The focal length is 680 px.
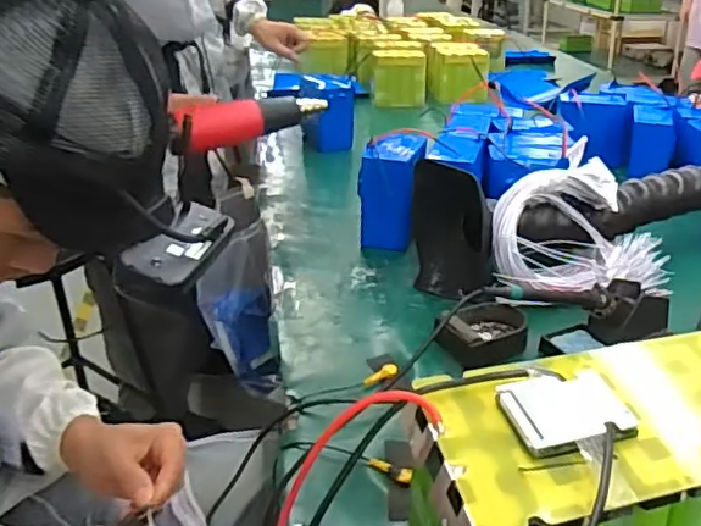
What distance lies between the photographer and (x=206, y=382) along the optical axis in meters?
1.758

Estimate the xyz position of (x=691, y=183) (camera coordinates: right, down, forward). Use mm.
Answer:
(530, -124, 970)

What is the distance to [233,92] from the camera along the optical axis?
8.981ft

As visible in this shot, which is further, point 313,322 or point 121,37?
point 313,322

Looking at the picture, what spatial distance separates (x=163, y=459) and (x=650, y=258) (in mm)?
636

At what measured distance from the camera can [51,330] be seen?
1.574 metres

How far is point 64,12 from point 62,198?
0.384 ft

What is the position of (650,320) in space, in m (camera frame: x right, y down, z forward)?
(0.351, 0.063, 0.758)

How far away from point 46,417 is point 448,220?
484 millimetres

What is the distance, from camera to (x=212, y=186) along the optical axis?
1.502 m

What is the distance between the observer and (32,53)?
42.9cm

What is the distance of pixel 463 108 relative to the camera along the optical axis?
117.3cm

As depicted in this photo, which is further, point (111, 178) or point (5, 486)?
point (5, 486)

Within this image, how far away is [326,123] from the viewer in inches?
54.97

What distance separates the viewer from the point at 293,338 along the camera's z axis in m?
0.812

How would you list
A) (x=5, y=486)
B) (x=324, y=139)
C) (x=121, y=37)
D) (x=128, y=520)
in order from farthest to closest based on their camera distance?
(x=324, y=139) → (x=5, y=486) → (x=128, y=520) → (x=121, y=37)

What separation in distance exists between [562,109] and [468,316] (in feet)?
2.117

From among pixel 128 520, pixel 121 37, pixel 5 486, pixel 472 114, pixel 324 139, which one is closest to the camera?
pixel 121 37

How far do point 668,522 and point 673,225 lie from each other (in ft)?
2.605

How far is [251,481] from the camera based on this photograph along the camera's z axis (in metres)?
0.793

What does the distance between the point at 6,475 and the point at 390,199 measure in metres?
0.534

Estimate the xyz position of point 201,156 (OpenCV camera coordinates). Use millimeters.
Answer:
(-302, -239, 1486)
